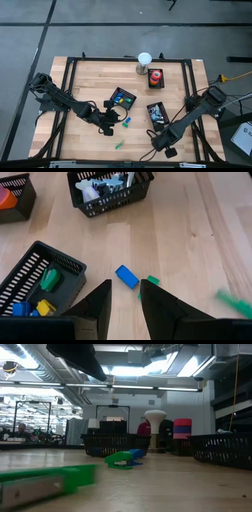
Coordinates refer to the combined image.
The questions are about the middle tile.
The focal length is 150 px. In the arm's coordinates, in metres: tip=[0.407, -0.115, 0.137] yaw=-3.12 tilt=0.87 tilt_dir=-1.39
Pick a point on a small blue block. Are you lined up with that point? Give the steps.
Small blue block: pixel (127, 276)
Spot straight below the gripper: (135, 317)
Offset right in the image ≈ -0.007 m
Offset up in the image ≈ 0.057 m
Image right, in the arm's axes = (cos(yaw), sin(yaw)) = (cos(-3.12), sin(-3.12)) = (-1.000, -0.022)
Image up, in the arm's axes = (-sin(yaw), cos(yaw)) = (0.022, -1.000)
Move = offset right * image right + offset up * image up = -0.007 * (-1.000, -0.022) + 0.057 * (0.022, -1.000) = (0.008, -0.057) m
Goal = tip + move = (0.407, -0.115) + (0.008, -0.057) = (0.415, -0.172) m
Distance to move = sqrt(0.008^2 + (-0.057)^2) = 0.058 m
Lined up (within 0.02 m)? 0.058 >= 0.02, so no
